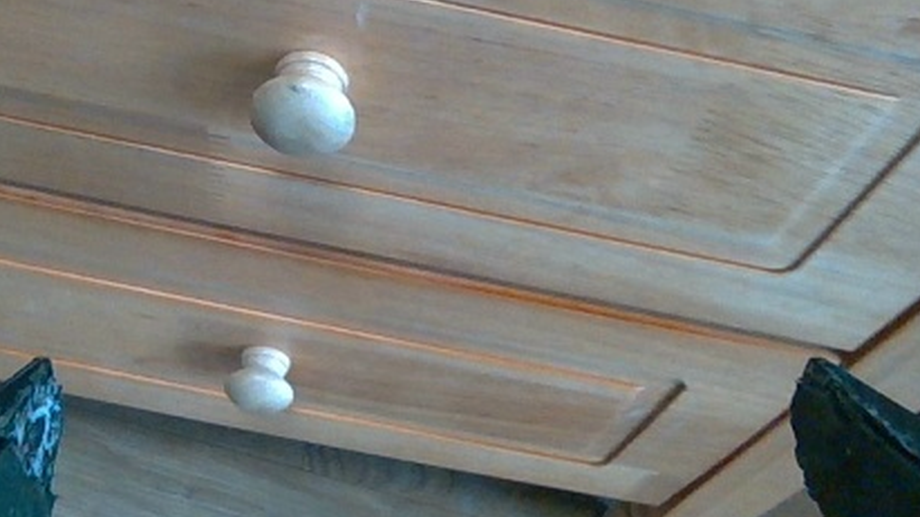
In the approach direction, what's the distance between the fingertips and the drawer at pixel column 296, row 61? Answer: Roughly 12.3 centimetres.
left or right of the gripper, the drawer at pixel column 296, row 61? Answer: It's left for the drawer at pixel column 296, row 61.
